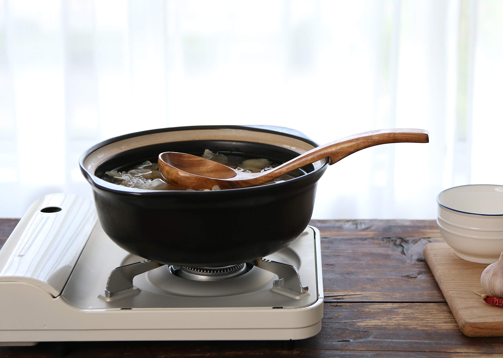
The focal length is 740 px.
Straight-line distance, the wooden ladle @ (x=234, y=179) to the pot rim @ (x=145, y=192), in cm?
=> 16.8 centimetres
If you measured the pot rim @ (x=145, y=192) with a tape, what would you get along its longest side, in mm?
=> 230 millimetres
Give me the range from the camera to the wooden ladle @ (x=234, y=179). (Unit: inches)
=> 32.1 inches
